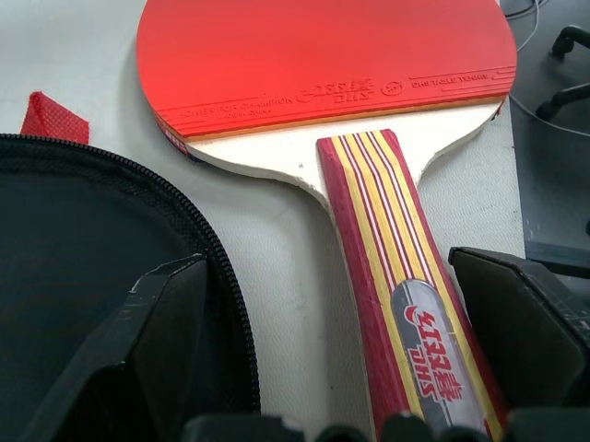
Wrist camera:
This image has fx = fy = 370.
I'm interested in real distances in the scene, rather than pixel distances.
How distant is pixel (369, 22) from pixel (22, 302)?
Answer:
162 millimeters.
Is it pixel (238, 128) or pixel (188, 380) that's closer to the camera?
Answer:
Pixel (188, 380).
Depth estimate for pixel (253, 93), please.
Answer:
135 millimeters.
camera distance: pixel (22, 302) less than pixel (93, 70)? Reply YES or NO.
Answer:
YES.
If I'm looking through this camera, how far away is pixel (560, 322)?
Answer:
63 millimeters.
